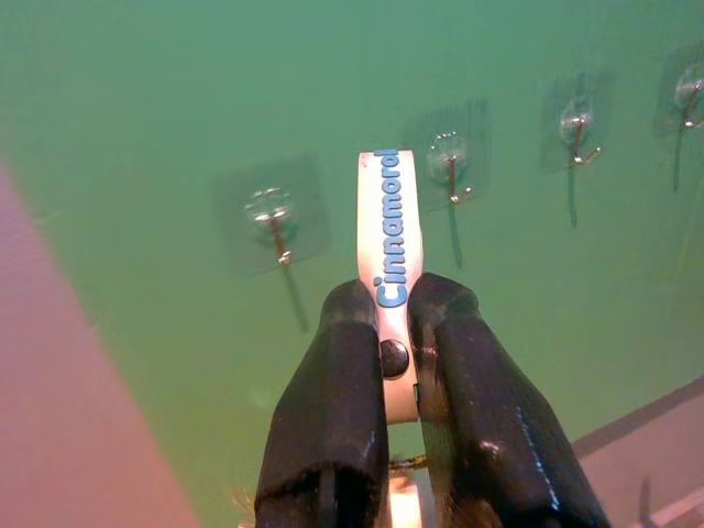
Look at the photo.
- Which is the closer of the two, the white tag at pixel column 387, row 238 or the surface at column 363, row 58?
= white tag at pixel column 387, row 238
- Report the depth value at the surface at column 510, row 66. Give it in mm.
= 219
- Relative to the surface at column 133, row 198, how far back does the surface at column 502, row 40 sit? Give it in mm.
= 32
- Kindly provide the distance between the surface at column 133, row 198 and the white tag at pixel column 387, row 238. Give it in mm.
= 123
